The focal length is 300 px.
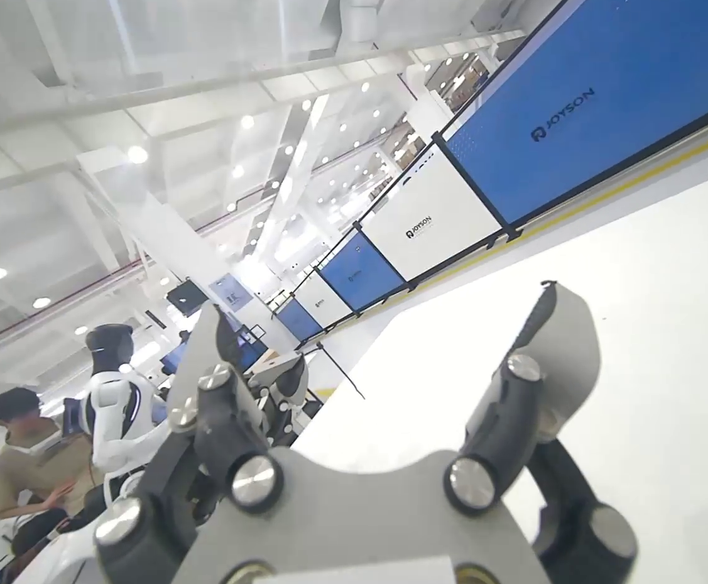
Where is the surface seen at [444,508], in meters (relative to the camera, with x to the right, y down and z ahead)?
(0.018, 0.041, 0.053)

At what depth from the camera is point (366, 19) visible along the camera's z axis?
15.535ft

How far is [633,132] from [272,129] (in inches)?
212.19

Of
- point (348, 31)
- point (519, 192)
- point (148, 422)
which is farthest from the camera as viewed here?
point (348, 31)

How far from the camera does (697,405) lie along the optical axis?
0.552ft

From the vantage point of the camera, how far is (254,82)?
486.0 cm

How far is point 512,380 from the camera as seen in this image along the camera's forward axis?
0.233 ft

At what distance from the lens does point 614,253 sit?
336mm

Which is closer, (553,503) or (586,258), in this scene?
(553,503)

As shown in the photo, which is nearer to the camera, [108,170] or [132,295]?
[108,170]

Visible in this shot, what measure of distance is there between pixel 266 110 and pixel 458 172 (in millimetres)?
4161

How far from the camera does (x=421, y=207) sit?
2761 mm

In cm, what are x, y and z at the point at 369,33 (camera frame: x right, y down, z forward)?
(32.1, -464.8, 496.0)

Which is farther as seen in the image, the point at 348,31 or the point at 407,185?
the point at 348,31

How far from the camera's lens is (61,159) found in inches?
154.72

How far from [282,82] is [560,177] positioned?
498.0 cm

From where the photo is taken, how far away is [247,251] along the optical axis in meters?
6.675

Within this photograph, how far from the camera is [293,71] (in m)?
5.025

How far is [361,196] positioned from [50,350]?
6.590 meters

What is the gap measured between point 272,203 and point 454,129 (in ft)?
16.856

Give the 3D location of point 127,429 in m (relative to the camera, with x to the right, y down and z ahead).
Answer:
(-1.052, 0.644, 1.401)

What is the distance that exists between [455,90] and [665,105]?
18.460ft

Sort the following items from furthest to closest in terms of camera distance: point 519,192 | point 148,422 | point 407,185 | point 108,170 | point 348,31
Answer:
point 348,31
point 108,170
point 407,185
point 519,192
point 148,422
